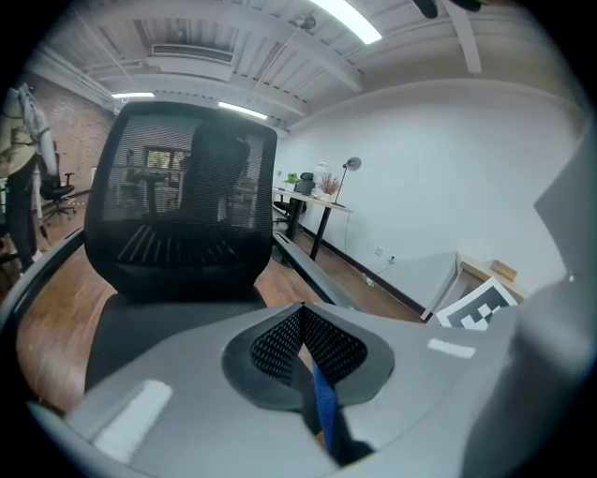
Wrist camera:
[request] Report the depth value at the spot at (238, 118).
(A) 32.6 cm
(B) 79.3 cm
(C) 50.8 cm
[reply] (A) 32.6 cm
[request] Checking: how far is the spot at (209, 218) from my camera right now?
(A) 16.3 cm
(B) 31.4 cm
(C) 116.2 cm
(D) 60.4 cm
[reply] (B) 31.4 cm
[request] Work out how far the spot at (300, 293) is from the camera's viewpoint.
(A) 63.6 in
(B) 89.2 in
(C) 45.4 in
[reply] (C) 45.4 in
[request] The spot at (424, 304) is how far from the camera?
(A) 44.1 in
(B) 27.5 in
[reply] (A) 44.1 in
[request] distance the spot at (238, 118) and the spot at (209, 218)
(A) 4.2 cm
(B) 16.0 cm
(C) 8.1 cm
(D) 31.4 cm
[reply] (D) 31.4 cm
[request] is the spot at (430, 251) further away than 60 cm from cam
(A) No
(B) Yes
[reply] (B) Yes
